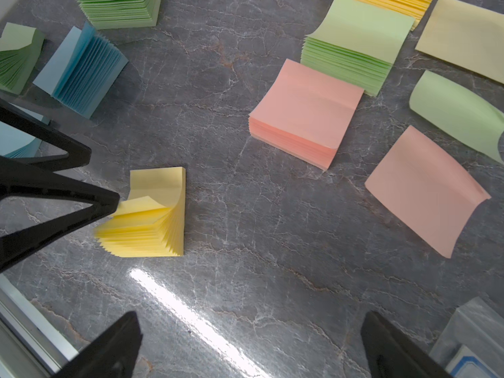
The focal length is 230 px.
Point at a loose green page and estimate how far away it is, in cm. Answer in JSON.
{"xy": [455, 115], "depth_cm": 19.4}
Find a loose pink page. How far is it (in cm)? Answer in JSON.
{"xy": [424, 187], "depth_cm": 18.5}
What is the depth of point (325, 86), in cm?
21.0
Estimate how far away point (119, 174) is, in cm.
23.5
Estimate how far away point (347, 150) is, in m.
0.206
